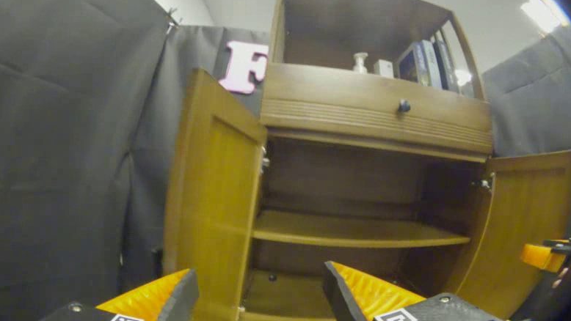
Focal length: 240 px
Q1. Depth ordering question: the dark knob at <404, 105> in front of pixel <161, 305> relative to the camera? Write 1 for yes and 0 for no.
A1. 0

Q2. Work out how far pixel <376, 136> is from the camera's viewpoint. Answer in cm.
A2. Looks like 33 cm.

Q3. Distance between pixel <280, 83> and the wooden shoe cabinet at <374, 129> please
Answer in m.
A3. It's about 0.16 m.

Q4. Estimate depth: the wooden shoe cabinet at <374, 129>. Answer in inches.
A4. The depth is 13 in.

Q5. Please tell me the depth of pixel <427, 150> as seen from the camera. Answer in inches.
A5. 13 in or so.

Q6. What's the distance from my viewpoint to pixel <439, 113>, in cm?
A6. Pixel <439, 113> sits about 33 cm away.

